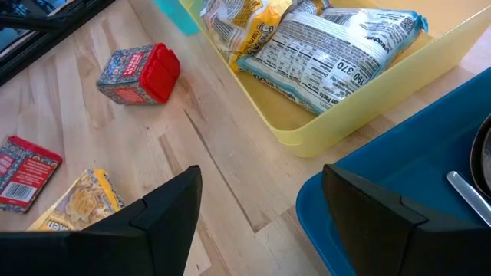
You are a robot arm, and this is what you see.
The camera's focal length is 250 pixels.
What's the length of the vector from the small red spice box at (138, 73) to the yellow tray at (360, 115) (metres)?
About 0.239 m apart.
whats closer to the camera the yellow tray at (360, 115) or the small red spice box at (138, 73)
The nearer one is the yellow tray.
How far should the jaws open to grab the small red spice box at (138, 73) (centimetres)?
I'd estimate 9.8 cm.
